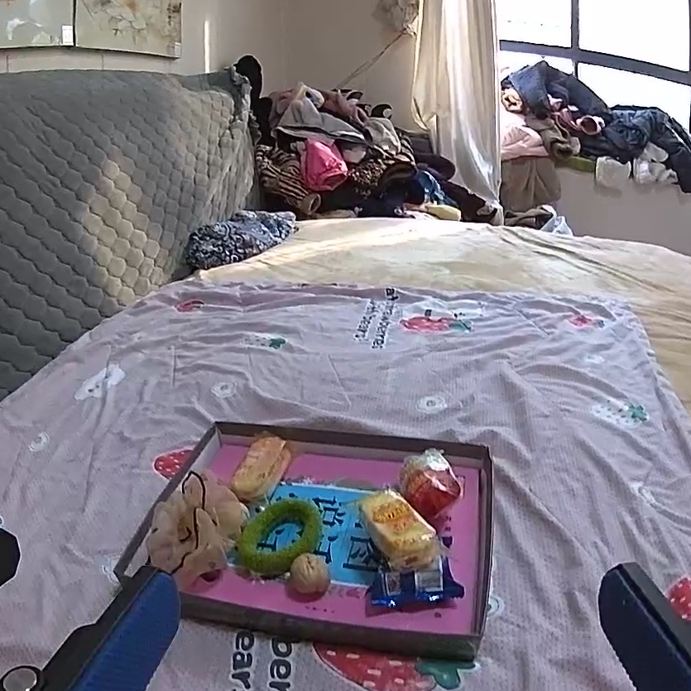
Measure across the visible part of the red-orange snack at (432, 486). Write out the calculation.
True size ≈ 6.0 cm
Opposite edges: (407, 457), (450, 506)
Apparent size = sqrt((450 - 407)^2 + (506 - 457)^2) = 65 px
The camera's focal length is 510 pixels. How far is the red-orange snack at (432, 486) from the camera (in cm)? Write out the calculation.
Distance = focal length * true size / apparent size = 510 * 6.0 / 65 = 47.1 cm
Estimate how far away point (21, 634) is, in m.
0.321
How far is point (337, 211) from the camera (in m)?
1.790
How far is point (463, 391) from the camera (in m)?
0.640
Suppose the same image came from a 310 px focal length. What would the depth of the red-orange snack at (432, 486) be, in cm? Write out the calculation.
Distance = focal length * true size / apparent size = 310 * 6.0 / 65 = 28.6 cm
